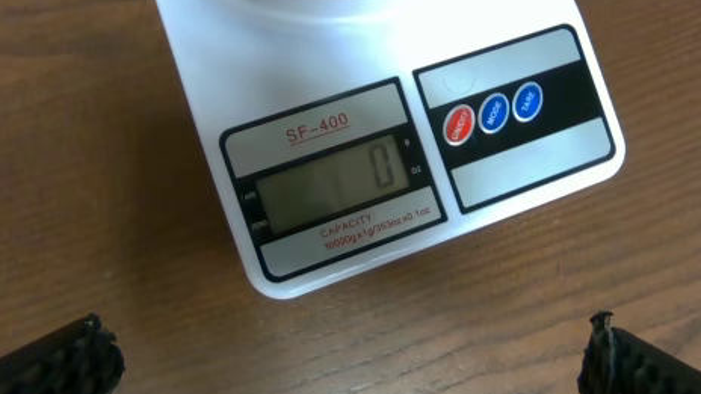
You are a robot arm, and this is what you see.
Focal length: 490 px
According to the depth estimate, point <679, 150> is 0.205 m from the camera.
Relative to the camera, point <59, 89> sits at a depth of 0.186 m.
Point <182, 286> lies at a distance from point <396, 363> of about 0.083 m.
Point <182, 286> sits 0.180 m from the camera.
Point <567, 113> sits 0.184 m from the camera.
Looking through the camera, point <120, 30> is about 0.192 m away.
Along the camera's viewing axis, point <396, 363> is 0.183 m out.
